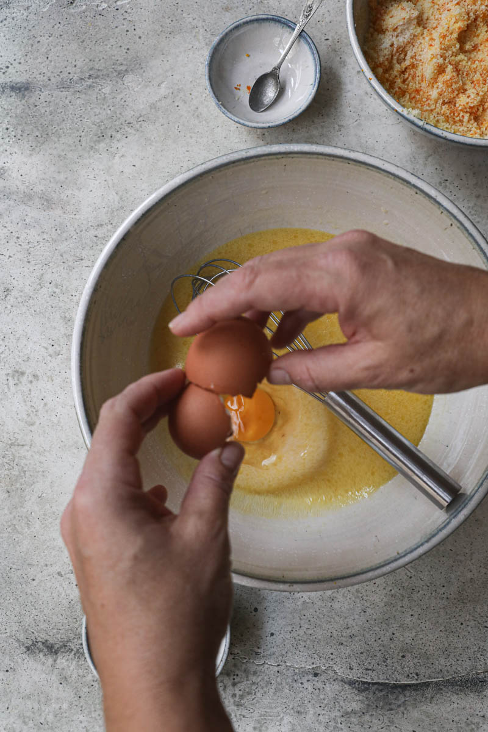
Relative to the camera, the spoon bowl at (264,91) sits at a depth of 549 millimeters.
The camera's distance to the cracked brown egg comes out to 398 millimeters.
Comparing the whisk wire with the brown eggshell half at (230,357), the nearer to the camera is the brown eggshell half.
